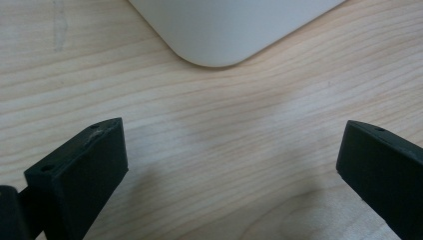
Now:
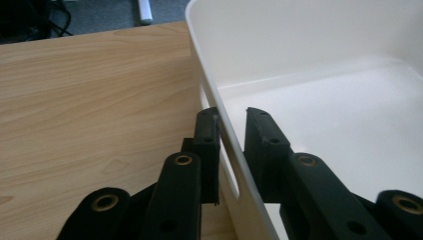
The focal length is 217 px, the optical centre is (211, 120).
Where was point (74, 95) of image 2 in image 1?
out of view
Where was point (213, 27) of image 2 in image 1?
out of view
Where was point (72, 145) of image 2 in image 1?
out of view
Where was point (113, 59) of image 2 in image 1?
out of view
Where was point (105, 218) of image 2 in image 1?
on the gripper
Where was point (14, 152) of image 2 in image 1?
out of view
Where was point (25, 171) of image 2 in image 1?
out of view
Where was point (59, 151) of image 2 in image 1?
out of view
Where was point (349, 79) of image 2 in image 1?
out of view
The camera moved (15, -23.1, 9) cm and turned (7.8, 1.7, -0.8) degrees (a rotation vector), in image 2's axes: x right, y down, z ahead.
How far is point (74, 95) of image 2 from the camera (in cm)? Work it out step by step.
In image 1: out of view, so can't triangulate
Depth ≈ 21.6 cm
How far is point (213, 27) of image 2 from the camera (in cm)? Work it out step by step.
In image 1: out of view, so can't triangulate
Depth ≈ 17.6 cm
